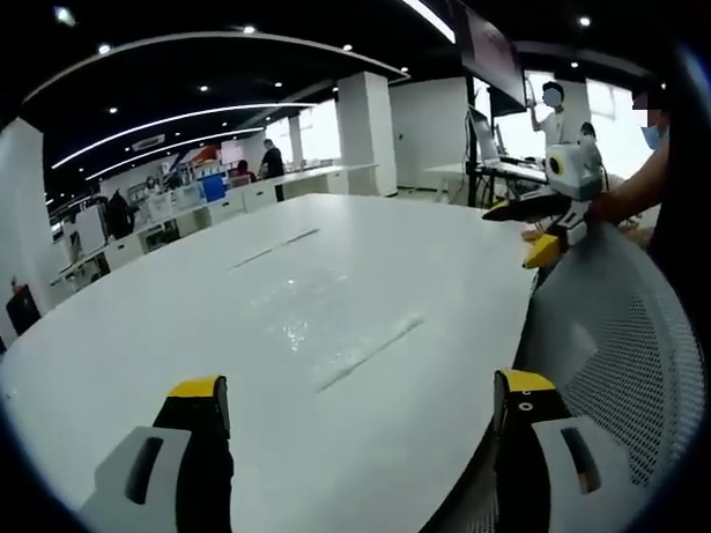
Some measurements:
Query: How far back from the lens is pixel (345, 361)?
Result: Approximately 271 millimeters
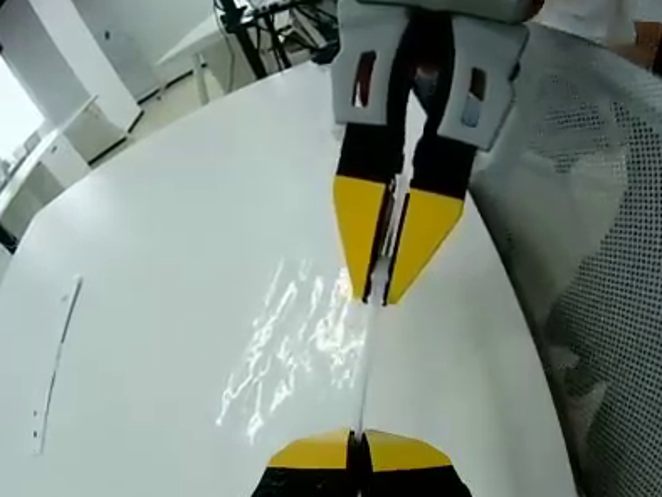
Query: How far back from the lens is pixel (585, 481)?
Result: Approximately 152 millimeters
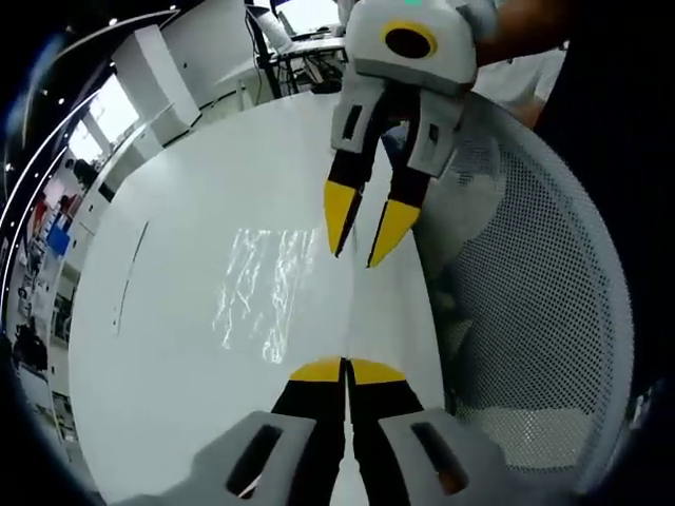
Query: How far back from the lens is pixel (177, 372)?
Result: Approximately 218 millimeters
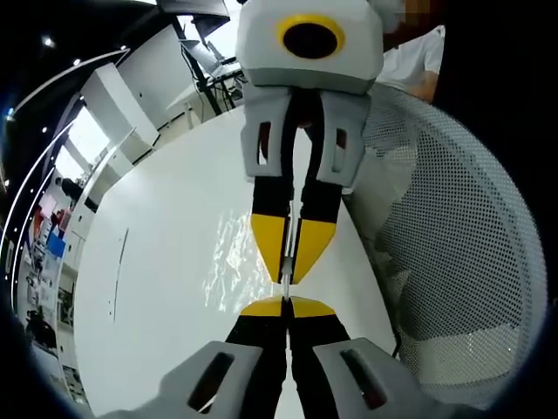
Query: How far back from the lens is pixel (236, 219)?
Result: Approximately 314 millimeters
